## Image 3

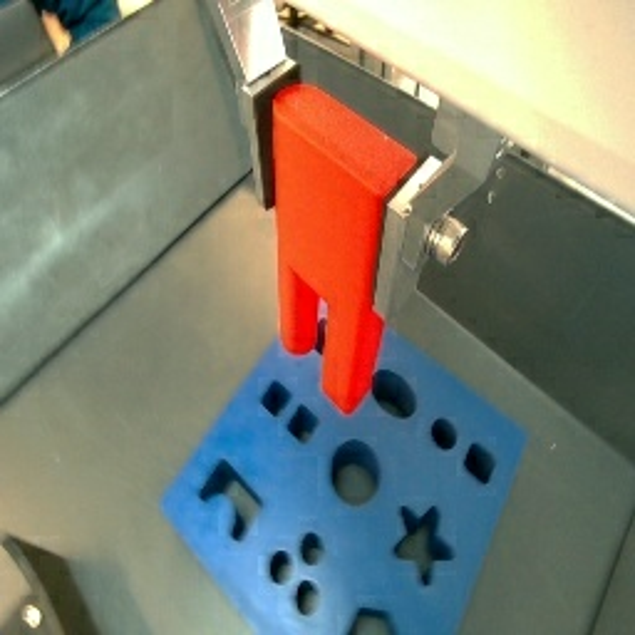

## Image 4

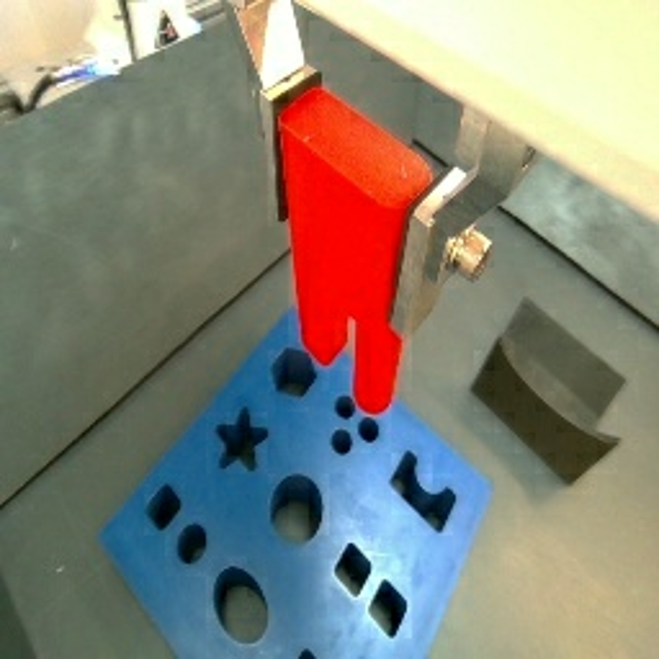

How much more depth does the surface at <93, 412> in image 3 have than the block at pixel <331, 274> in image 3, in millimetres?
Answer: 285 millimetres
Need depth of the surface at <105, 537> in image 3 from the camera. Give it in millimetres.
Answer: 366 millimetres
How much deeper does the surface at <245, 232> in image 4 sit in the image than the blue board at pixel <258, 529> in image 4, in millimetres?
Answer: 160 millimetres
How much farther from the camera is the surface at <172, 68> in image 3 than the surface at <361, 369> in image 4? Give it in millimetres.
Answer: 337 millimetres
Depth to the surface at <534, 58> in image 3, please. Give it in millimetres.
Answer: 63 millimetres
